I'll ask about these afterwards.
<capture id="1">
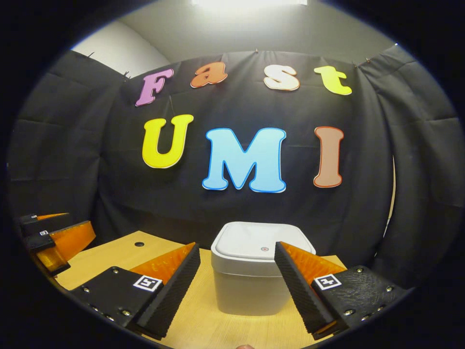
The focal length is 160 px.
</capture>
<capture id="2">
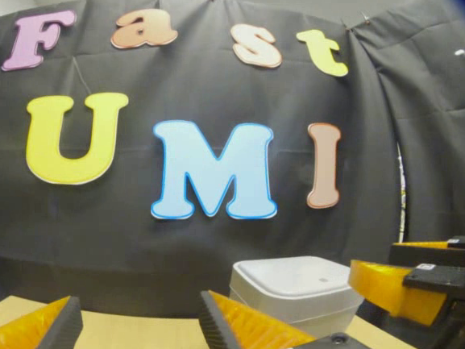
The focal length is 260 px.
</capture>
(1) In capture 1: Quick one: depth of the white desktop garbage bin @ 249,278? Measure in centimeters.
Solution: 21.2 cm
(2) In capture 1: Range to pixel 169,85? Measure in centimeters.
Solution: 73.8 cm
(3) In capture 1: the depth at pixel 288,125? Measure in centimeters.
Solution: 60.3 cm
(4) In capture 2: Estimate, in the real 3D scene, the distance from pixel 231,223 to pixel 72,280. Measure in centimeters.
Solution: 54.4 cm
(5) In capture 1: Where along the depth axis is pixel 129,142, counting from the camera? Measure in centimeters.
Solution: 75.1 cm
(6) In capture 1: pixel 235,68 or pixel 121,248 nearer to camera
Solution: Pixel 121,248
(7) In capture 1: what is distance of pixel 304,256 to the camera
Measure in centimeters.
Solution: 10.5 cm
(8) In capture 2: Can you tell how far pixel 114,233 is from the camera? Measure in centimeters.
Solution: 69.3 cm
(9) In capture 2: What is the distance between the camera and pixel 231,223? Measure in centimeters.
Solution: 79.4 cm
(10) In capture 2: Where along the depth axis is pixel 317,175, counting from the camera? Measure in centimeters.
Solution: 92.7 cm
